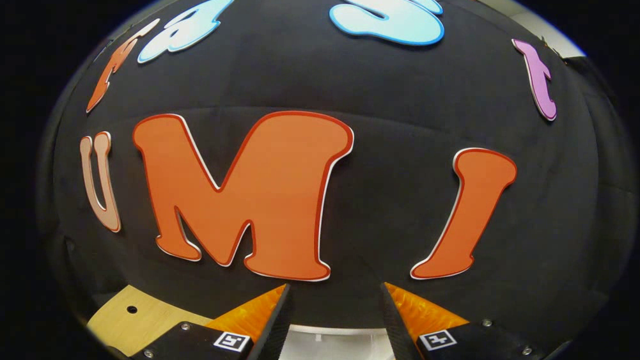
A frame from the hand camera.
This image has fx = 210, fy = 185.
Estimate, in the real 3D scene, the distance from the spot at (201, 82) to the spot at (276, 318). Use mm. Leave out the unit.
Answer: 304
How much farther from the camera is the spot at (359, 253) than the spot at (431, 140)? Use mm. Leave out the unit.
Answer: 51
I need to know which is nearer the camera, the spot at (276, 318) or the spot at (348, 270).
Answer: spot at (276, 318)
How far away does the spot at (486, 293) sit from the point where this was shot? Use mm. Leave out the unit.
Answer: 339
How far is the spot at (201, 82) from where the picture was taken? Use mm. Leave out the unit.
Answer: 215
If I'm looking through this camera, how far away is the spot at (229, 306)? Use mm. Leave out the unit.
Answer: 355
